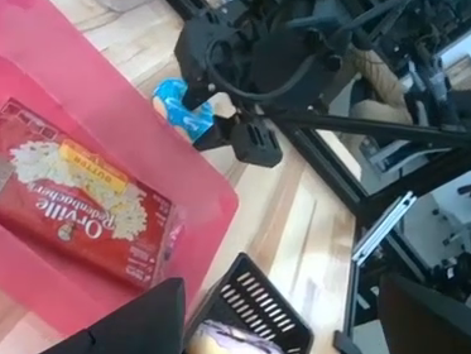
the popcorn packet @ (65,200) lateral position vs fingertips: left: 6 inches
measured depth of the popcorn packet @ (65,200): 12 inches
